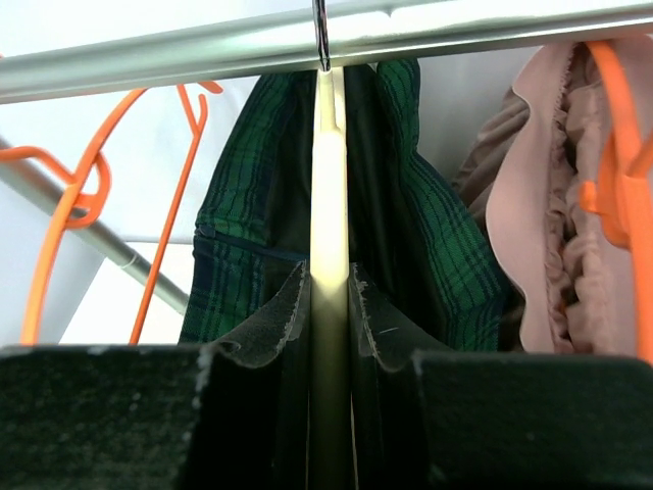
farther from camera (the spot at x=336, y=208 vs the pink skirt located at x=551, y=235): The pink skirt located at x=551, y=235.
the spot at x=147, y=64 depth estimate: 0.153 meters.
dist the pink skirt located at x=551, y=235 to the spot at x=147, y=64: 0.221 meters.
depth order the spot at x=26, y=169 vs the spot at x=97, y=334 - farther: The spot at x=97, y=334.
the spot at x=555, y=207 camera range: 0.224 meters.
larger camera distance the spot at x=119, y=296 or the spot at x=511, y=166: The spot at x=119, y=296.
